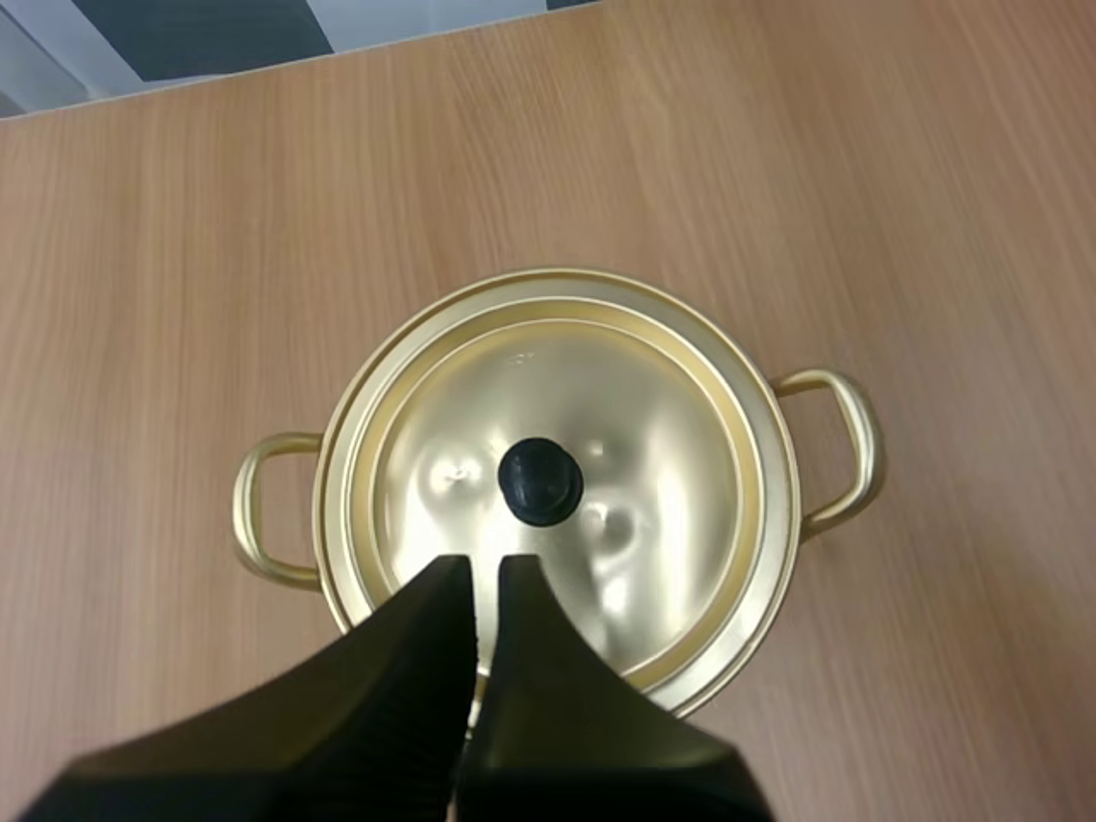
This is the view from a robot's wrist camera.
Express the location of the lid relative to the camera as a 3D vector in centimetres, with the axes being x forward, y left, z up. (24.2, -3.6, -1.6)
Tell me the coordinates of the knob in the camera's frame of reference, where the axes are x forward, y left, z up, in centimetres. (21.1, 0.6, -2.3)
